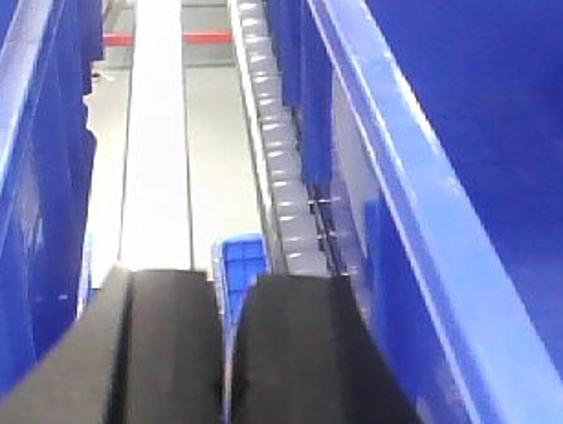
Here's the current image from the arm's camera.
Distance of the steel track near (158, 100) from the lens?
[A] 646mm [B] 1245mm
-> A
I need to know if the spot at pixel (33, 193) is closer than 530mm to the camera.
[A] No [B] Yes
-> B
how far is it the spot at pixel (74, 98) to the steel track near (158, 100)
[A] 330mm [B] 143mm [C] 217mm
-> B
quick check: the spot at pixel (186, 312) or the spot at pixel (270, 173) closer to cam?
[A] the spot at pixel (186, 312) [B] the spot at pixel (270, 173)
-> A
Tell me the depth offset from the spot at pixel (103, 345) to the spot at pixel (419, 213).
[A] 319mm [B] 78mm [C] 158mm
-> C
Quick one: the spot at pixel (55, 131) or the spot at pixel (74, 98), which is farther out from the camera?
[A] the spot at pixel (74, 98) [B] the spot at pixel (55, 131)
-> A
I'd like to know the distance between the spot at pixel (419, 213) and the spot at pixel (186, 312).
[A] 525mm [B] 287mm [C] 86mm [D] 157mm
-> D
